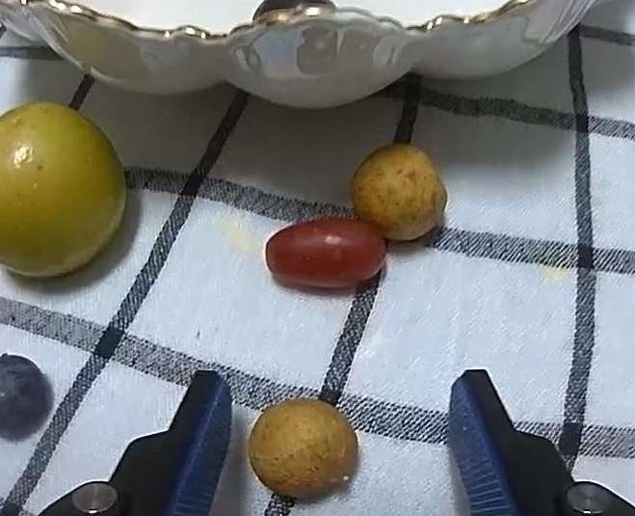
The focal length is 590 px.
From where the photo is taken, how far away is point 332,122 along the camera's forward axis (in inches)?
7.40

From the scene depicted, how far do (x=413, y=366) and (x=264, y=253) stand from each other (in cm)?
5.2

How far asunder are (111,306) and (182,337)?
0.078ft

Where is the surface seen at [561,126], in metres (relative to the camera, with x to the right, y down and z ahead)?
(0.081, -0.043, 0.182)

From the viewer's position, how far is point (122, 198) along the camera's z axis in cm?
15.8

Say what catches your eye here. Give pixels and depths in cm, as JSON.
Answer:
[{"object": "blueberry", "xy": [13, 394], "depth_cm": 13.4}, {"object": "green fruit", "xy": [41, 201], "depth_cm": 13.8}]

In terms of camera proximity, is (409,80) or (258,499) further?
(409,80)

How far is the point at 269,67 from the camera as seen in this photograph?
13.2 cm

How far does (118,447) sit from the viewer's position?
0.450 feet

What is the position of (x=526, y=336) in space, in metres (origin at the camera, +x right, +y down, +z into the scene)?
(0.054, 0.021, 0.147)

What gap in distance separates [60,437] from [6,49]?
0.557 ft

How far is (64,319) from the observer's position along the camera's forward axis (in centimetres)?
15.6

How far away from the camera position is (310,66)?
130mm

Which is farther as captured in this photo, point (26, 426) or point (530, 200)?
point (530, 200)

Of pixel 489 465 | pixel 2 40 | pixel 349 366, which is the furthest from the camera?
pixel 2 40

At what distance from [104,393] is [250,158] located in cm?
8.3

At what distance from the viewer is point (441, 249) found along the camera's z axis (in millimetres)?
162

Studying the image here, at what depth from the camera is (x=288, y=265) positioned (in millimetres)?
152
